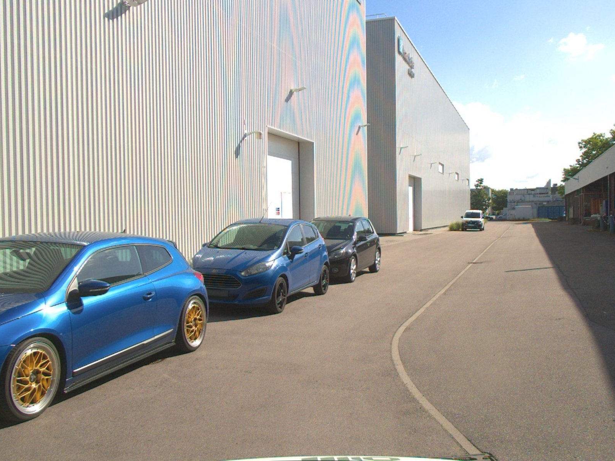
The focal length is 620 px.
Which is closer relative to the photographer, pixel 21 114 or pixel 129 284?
pixel 129 284

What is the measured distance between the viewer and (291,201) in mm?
25609

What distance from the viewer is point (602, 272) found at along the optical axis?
1442 centimetres

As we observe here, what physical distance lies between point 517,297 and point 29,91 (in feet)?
31.1

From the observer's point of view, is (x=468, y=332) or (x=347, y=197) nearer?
(x=468, y=332)

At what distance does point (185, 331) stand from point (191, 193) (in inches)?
395

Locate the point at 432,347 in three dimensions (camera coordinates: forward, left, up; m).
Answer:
(7.44, -1.51, -1.34)

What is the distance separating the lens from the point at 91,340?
17.8 ft

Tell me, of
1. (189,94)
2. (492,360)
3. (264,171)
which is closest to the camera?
(492,360)

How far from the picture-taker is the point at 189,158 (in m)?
16.6

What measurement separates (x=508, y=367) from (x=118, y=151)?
10.1 metres

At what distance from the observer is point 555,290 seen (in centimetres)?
1182

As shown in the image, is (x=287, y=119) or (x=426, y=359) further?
(x=287, y=119)

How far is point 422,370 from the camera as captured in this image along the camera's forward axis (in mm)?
6450

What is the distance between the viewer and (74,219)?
12.4 metres

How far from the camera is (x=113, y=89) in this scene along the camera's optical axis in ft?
44.5

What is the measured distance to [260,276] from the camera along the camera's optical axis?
9671 mm

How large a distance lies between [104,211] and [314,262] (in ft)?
15.7

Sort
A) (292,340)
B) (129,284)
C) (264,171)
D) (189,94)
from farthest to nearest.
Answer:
(264,171)
(189,94)
(292,340)
(129,284)

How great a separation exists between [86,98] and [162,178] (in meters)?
3.11

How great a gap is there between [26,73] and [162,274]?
21.2ft

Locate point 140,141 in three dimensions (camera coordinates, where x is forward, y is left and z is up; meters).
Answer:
(14.54, 3.88, 1.98)

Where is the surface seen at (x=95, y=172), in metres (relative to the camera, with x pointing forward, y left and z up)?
(12.96, 4.41, 1.15)
